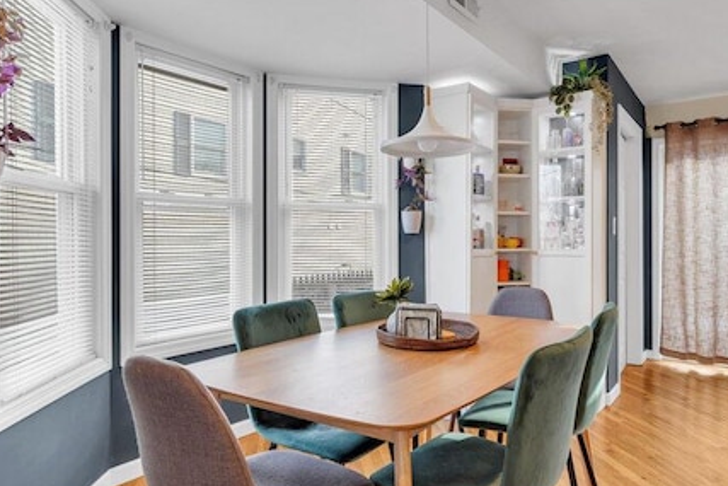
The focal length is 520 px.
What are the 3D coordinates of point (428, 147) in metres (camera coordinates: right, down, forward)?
(0.29, -0.43, 2.31)

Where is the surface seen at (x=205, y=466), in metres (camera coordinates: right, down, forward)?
(-0.34, 0.48, 1.16)

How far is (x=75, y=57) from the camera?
2.52m

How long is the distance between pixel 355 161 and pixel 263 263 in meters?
0.99

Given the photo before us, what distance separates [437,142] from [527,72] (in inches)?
62.2

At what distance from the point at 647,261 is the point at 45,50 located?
4.98 metres

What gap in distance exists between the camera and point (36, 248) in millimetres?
2252

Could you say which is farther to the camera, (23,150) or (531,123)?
(531,123)

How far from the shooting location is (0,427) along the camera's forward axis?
1.89m

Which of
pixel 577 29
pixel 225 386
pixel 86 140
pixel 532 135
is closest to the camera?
pixel 225 386

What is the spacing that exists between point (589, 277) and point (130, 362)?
10.3ft

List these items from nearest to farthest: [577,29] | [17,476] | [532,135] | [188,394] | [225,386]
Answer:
1. [188,394]
2. [225,386]
3. [17,476]
4. [577,29]
5. [532,135]

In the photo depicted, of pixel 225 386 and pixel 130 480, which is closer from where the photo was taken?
pixel 225 386

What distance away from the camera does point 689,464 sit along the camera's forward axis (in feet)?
8.76

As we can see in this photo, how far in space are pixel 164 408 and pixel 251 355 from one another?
79 centimetres

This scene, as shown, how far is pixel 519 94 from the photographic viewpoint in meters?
3.90

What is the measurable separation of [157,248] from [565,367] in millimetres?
2394

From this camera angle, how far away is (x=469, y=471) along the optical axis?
156cm

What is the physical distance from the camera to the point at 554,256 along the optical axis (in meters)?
3.78

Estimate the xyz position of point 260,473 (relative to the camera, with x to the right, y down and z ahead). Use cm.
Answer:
(-30, 67, 155)

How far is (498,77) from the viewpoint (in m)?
3.47

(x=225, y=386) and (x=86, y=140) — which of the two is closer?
(x=225, y=386)

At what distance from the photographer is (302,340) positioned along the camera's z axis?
87.4 inches
